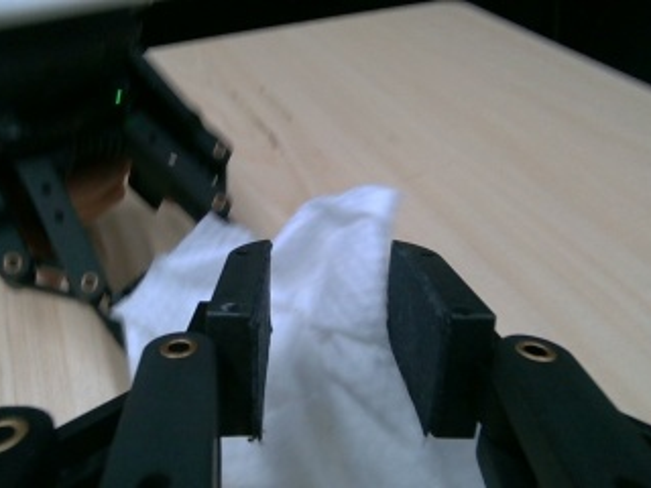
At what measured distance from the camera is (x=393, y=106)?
1.183 ft

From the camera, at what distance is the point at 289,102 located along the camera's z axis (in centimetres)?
35.6

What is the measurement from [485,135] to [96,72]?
278 millimetres

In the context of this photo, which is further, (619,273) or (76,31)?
(619,273)

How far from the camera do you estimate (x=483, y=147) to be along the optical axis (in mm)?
327

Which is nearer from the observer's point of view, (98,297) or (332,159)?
(98,297)

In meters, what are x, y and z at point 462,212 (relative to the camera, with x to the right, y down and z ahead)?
(0.082, -0.019, 0.276)

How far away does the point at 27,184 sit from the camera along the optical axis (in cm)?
13.2

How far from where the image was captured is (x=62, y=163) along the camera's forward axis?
0.14 meters

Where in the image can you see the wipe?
(334, 295)

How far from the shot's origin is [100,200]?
0.629 feet

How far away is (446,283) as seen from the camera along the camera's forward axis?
8.2cm

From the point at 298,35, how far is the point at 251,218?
0.924 feet

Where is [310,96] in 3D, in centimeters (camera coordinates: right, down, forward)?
(-1.3, -12.2, 36.5)

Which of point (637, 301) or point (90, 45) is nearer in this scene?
point (90, 45)

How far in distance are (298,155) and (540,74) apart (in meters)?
0.26

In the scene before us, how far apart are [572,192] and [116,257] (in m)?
0.28

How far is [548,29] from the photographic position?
133.4 cm
